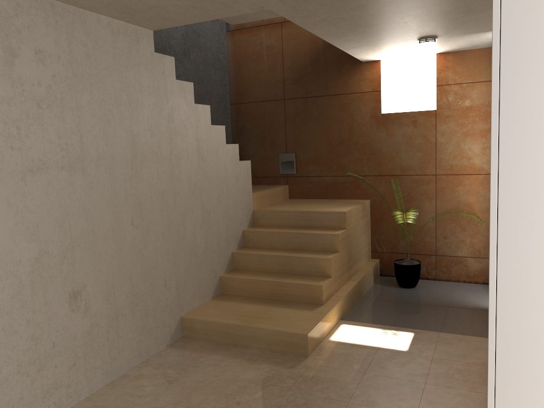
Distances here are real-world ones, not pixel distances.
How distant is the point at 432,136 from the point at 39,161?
4.02m

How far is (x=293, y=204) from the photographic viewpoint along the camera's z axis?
5.49 meters

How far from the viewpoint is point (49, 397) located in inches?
111

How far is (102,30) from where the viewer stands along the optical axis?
124 inches

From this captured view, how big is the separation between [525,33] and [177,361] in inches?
123

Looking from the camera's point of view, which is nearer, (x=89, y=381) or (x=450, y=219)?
(x=89, y=381)

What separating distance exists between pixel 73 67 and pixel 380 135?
3542 mm

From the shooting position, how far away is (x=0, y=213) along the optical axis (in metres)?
2.52

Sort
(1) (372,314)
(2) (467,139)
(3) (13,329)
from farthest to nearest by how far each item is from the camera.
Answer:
(2) (467,139), (1) (372,314), (3) (13,329)

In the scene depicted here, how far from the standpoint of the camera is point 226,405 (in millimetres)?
2917

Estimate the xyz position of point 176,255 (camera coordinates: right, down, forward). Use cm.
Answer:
(-80, 43, 393)

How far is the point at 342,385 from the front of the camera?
10.1ft

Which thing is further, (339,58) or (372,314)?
(339,58)

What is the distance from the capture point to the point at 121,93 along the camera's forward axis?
3332mm

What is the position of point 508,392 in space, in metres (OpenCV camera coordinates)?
(0.72, 0.58, 1.44)

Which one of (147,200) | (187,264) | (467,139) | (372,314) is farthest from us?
(467,139)

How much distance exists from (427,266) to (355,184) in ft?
4.16

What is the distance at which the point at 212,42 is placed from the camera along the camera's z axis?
585 centimetres

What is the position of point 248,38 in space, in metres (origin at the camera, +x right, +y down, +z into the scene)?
(-0.30, -2.11, 6.01)

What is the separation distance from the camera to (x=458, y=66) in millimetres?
5016

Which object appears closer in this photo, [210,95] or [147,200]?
[147,200]

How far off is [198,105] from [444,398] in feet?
9.79

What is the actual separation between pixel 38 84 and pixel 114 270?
51.6 inches
